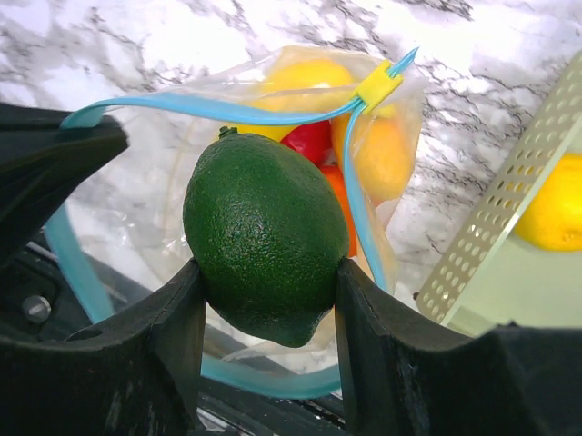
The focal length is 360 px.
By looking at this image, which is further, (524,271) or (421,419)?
(524,271)

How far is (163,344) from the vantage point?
7.5 cm

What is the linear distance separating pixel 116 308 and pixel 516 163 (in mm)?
412

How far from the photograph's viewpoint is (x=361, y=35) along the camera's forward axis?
0.315m

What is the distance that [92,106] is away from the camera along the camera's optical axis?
0.437 ft

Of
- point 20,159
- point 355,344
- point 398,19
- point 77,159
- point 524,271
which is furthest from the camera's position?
point 524,271

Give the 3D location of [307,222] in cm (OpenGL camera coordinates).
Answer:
(0.5, -0.1, -12.1)

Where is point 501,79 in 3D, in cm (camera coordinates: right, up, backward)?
(18.5, 12.6, -31.4)

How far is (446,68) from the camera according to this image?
1.034ft

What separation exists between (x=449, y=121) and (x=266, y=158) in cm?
25.6

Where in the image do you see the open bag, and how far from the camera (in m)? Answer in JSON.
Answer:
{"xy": [128, 194], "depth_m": 0.356}

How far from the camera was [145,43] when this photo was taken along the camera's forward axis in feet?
1.077

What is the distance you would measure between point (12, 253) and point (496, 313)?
1.268 feet

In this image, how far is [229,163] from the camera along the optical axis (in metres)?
0.127

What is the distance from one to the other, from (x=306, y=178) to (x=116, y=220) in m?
0.296

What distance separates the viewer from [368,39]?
1.034ft

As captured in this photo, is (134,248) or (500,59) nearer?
(500,59)

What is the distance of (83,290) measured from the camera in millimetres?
176
